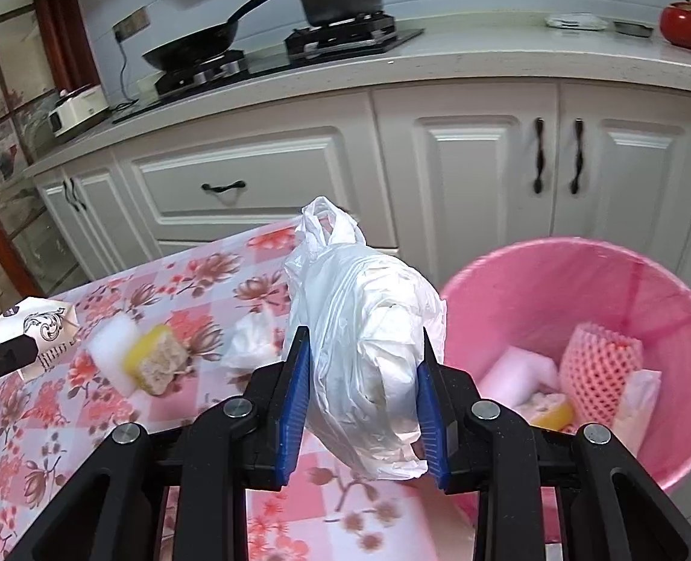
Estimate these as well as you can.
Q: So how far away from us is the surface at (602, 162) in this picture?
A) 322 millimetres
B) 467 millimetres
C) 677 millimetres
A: B) 467 millimetres
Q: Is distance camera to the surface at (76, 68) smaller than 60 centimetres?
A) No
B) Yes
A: A) No
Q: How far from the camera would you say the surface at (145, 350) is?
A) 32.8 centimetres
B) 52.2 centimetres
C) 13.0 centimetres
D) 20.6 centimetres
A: A) 32.8 centimetres
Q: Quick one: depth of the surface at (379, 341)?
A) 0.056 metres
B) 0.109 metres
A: B) 0.109 metres
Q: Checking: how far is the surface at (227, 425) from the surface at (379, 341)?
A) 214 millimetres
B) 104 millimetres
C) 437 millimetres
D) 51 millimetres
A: D) 51 millimetres
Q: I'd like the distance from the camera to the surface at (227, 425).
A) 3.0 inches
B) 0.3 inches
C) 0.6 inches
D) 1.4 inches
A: A) 3.0 inches
